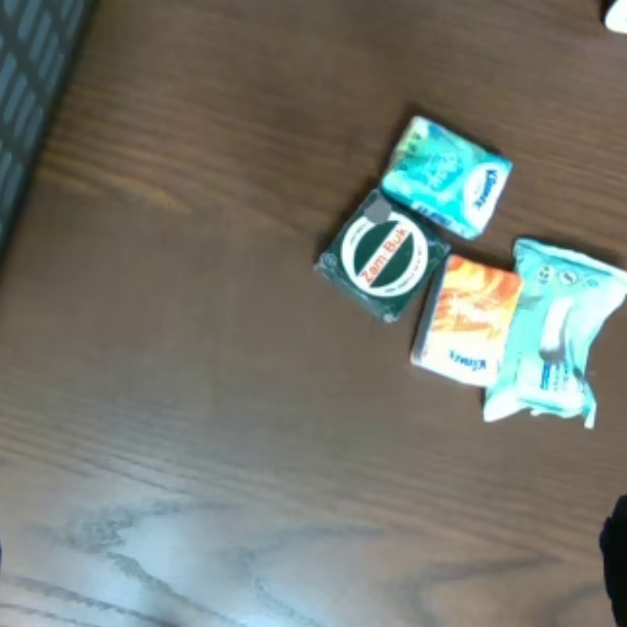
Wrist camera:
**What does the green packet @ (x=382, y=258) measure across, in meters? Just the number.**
0.063

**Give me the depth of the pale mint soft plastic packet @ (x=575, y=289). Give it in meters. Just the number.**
0.400

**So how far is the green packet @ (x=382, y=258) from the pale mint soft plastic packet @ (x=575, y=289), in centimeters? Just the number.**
12.5

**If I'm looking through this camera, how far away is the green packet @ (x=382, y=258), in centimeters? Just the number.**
40.2

